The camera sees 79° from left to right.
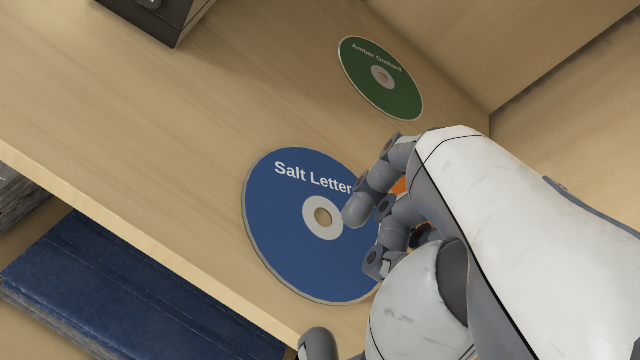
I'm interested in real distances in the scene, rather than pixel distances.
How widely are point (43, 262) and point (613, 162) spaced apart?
538 millimetres

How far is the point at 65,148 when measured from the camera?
0.636ft

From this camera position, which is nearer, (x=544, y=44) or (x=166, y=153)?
(x=166, y=153)

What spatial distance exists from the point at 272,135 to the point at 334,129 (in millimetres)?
66

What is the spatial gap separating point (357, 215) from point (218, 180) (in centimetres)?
9.2

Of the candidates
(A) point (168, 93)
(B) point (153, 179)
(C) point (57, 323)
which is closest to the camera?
(B) point (153, 179)

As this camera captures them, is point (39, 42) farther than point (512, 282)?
Yes

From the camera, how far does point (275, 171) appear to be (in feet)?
0.863

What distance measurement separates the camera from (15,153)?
18.3cm

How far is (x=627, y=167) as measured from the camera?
31.6cm

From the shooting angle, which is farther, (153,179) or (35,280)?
(35,280)

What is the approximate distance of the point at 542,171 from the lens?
0.399 meters

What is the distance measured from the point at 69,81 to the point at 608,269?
0.249 metres

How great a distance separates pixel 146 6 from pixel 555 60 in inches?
18.38

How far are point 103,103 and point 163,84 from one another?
4.2 centimetres

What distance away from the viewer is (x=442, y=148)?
0.121 meters

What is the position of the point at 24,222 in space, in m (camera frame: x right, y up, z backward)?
(-0.358, -0.052, -0.470)

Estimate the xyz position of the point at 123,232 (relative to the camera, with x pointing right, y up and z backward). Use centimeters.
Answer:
(-10.1, -2.7, -19.9)

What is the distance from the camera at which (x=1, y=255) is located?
0.441 meters

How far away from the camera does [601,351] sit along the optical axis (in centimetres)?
6.1

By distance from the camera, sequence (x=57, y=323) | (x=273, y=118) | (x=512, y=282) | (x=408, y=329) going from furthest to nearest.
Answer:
(x=57, y=323), (x=273, y=118), (x=408, y=329), (x=512, y=282)

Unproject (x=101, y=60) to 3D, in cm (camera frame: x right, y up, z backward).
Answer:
(-13.1, 7.2, -23.3)

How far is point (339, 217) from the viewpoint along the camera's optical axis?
0.901 feet
